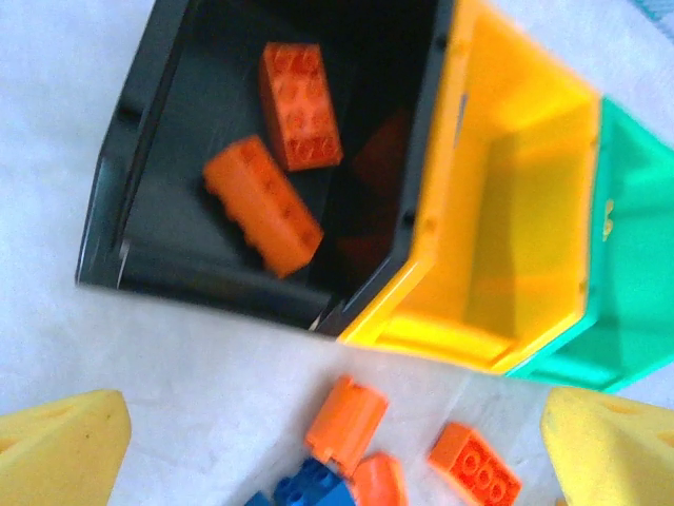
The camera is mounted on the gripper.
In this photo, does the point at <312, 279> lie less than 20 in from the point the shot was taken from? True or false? true
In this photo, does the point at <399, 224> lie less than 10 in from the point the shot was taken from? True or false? true
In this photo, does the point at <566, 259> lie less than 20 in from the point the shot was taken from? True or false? true
